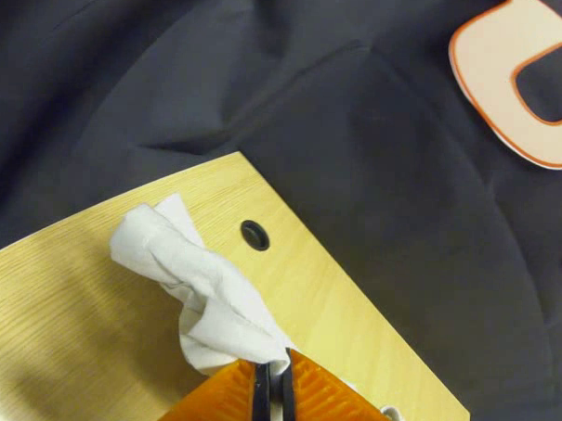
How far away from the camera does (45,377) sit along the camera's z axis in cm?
13.4

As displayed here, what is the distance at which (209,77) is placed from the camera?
1.590 ft

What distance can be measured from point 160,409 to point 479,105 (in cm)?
57.8

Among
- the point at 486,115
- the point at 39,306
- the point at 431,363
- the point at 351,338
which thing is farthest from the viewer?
the point at 431,363

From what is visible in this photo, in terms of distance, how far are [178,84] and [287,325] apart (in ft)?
1.63

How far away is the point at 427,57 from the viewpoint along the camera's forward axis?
0.38 m

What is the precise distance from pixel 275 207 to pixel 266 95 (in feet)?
0.79

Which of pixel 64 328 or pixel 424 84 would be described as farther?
pixel 424 84

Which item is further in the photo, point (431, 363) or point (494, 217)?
point (431, 363)

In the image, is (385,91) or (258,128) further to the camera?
(258,128)

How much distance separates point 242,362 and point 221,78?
51.9 centimetres

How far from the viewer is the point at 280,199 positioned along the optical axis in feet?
1.93

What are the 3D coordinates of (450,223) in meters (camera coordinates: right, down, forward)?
(0.294, 0.022, 0.455)

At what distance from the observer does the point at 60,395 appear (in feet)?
0.43

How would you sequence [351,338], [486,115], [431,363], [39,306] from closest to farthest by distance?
1. [39,306]
2. [486,115]
3. [351,338]
4. [431,363]

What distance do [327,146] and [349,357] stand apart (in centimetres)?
41.4

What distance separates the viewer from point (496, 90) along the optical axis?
33.0cm

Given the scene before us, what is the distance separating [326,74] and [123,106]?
1.240ft

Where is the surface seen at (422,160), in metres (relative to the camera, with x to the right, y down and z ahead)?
(0.232, -0.096, 0.446)

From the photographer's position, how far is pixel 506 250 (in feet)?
1.36

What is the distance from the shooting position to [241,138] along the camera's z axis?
0.58 meters

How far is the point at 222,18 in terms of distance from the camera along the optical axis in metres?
0.41

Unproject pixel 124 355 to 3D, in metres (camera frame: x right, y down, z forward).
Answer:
(-0.132, 0.136, 0.196)
